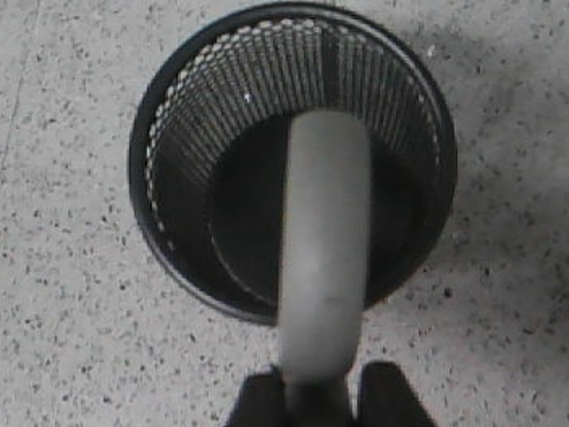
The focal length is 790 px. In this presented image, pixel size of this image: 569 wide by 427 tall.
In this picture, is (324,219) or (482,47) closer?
(324,219)

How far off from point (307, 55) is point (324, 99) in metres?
0.045

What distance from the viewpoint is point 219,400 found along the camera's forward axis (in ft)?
0.982

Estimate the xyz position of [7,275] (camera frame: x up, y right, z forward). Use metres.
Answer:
(-0.024, -0.107, 0.314)

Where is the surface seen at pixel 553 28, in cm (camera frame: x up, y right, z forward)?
(7.4, 10.8, 31.4)

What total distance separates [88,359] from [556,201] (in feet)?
0.623

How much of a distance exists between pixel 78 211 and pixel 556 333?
0.624ft

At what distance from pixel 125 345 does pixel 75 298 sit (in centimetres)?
2.7

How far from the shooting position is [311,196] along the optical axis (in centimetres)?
9.4

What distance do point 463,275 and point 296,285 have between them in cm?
21.8

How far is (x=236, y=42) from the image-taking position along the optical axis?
0.231 metres

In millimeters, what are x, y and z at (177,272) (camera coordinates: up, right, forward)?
(-16, -28, 212)

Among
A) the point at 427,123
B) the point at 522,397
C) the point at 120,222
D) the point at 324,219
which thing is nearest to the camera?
the point at 324,219

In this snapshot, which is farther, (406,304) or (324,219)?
(406,304)

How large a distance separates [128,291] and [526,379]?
15.4 cm

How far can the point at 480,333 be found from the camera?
0.296m

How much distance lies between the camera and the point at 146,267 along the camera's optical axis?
1.017 ft

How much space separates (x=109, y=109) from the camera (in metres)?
0.322

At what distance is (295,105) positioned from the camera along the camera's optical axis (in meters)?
0.306

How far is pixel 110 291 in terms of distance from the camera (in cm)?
31.0

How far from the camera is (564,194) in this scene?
0.302 metres

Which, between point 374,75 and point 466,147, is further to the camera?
point 466,147

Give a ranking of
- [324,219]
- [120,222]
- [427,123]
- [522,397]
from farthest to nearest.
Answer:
[120,222]
[522,397]
[427,123]
[324,219]
